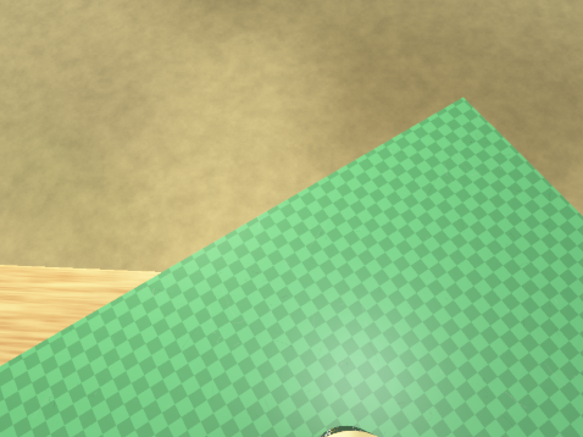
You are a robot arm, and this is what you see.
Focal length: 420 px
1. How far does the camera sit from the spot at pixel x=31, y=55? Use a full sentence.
In this image, the depth of the spot at pixel x=31, y=55 is roughly 1.677 metres.
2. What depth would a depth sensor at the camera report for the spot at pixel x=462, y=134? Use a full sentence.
The spot at pixel x=462, y=134 lies at roughly 0.431 metres from the camera.
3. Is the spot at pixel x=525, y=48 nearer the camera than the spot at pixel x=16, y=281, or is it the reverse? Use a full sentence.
When the spot at pixel x=525, y=48 and the spot at pixel x=16, y=281 are compared by distance to the camera, the closer is the spot at pixel x=16, y=281.
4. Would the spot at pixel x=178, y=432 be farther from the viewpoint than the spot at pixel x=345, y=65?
No.
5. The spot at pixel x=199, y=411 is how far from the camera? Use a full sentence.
The spot at pixel x=199, y=411 is at a depth of 0.338 metres.
